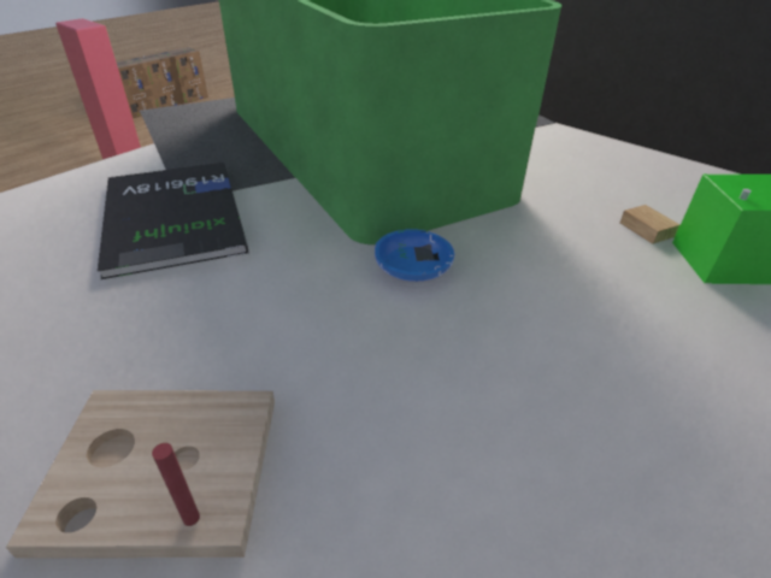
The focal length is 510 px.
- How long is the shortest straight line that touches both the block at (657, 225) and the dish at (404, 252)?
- 18.5 centimeters
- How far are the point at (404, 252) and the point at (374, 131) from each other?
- 10.7 centimeters
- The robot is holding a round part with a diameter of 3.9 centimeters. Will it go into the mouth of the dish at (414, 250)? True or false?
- true
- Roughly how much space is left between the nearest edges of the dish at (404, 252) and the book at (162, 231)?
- 11.0 centimeters
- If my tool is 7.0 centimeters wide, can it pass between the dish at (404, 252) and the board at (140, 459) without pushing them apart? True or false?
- true
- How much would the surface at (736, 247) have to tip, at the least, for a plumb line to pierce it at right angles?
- 90 deg
